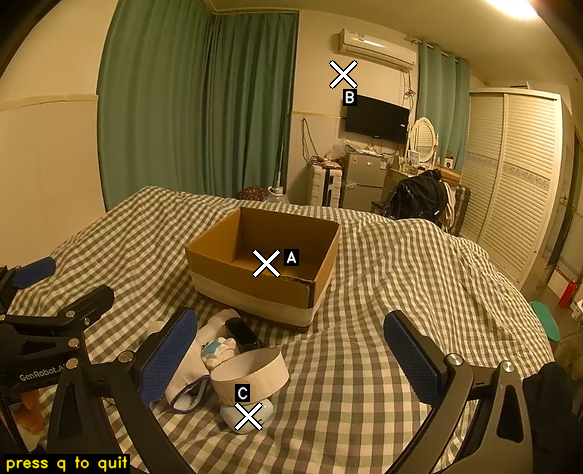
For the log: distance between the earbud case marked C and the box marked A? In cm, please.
roughly 35.3cm
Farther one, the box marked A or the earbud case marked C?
the box
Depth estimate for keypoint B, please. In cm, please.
roughly 184.7cm
